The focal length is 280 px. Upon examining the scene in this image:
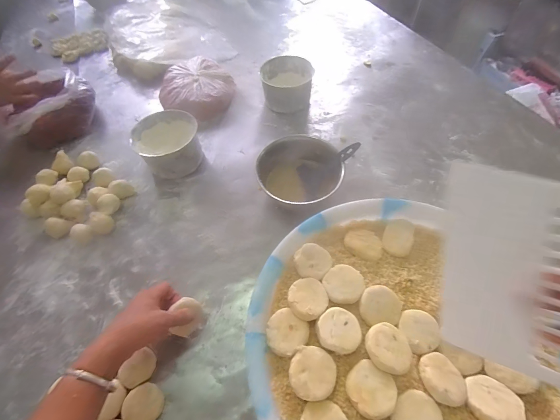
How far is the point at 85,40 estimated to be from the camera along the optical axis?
3.178ft

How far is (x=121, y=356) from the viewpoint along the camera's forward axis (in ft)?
1.170

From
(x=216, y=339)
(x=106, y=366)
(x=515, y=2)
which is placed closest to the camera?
(x=106, y=366)

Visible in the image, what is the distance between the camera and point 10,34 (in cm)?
105.7

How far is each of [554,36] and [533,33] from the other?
0.349 ft

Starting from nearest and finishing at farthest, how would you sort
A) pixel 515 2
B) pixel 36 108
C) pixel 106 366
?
pixel 106 366 < pixel 36 108 < pixel 515 2

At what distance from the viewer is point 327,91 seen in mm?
827

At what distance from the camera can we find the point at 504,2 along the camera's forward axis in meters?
1.597

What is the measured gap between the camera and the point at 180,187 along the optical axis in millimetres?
651

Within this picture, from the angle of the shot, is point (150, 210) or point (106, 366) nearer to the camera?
point (106, 366)

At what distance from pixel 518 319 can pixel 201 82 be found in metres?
0.821

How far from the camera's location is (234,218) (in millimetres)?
605

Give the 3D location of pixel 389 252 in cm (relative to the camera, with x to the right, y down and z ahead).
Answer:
(17.7, 6.9, 44.5)

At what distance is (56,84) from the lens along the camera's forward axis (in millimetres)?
765

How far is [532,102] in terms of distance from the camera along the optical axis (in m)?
1.426

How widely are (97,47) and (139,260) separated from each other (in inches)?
33.83

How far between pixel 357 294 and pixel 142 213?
488mm

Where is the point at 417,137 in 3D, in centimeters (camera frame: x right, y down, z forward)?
(35.1, -18.4, 70.6)

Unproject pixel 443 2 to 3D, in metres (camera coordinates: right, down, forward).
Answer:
(1.045, -1.325, 1.769)

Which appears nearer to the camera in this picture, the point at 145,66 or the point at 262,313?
the point at 262,313

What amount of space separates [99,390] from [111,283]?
0.249 m

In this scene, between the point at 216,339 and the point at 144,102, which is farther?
the point at 144,102

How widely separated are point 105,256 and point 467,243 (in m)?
0.621
